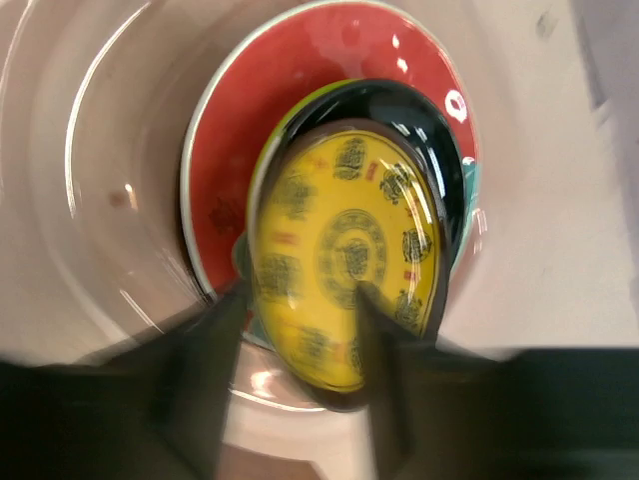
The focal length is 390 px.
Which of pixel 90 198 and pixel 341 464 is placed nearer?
pixel 90 198

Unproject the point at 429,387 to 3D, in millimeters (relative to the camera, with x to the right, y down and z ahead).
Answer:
(27, 33, 90)

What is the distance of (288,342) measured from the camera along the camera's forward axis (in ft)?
0.64

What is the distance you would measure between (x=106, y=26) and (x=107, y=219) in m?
0.10

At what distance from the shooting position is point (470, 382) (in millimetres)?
68

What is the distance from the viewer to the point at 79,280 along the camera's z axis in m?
0.21

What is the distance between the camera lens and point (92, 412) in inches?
2.74

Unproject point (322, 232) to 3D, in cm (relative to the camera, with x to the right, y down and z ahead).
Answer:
(0.6, -0.6, 19.8)

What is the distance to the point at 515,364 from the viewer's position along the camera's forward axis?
0.200 feet

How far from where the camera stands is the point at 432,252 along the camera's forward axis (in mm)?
250

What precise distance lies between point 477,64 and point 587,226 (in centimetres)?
30.0

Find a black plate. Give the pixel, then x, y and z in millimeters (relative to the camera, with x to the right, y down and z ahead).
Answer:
[439,150], at (75, -55, 229)

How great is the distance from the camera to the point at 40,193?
7.75 inches

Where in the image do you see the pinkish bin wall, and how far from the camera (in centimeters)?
(90, 200), 20.8 centimeters

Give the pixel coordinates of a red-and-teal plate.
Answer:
(300, 90)

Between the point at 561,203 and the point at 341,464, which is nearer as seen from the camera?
the point at 341,464

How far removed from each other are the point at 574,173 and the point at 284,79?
1.408ft

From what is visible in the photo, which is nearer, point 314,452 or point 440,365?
point 440,365

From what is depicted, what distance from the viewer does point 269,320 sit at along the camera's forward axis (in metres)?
0.19

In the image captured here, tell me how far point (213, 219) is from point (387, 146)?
101 mm
